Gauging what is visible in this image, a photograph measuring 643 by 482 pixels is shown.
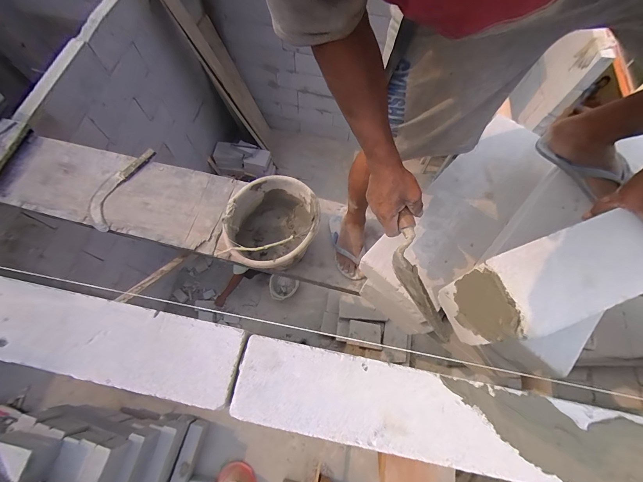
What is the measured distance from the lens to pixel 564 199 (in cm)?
61.4

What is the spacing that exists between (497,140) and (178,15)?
2.140 meters

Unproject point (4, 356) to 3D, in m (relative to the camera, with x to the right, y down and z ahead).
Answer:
(-0.407, 0.149, 0.373)

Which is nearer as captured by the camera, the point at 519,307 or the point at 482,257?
the point at 519,307

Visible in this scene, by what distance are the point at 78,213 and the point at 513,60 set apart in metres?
1.379

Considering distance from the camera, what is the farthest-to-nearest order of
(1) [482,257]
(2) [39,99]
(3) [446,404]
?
(2) [39,99] > (1) [482,257] > (3) [446,404]

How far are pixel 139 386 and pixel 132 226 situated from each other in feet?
2.806

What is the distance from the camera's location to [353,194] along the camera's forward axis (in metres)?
0.825

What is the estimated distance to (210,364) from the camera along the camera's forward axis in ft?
1.221

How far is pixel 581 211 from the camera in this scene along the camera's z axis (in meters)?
0.602

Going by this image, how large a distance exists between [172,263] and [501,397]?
3.843 feet

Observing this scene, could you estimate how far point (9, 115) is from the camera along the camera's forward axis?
4.185 ft

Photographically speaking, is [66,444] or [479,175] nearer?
[479,175]

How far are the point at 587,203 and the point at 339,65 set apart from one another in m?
0.593

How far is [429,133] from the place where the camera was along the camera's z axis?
1.880 ft

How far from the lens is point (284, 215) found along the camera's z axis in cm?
96.8

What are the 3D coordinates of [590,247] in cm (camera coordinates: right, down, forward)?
(33.3, 0.8, 35.9)

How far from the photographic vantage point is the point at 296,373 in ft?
1.211

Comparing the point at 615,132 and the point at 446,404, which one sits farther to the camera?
the point at 615,132

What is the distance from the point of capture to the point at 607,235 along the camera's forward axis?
1.194 ft

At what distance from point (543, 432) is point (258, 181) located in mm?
808

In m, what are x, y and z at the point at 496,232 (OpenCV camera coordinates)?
(0.417, -0.019, 0.690)

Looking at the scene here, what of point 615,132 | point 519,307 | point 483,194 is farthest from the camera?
point 483,194
